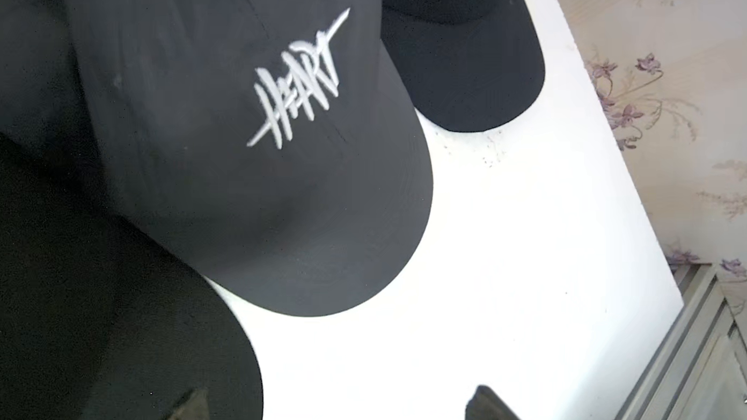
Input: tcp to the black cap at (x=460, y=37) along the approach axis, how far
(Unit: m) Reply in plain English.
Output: The gripper's remaining advance to be level with the black cap at (x=460, y=37) is 0.217 metres.
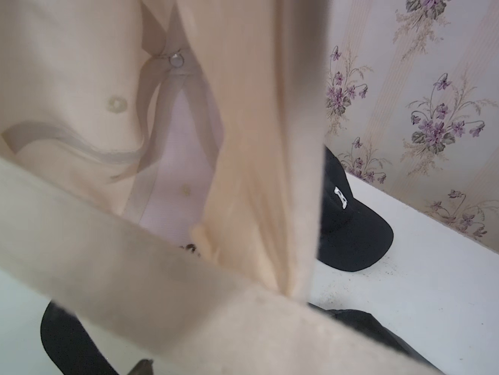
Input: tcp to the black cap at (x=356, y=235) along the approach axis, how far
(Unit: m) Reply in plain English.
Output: The gripper's remaining advance to be level with the black cap at (x=356, y=235) is 0.316 metres.
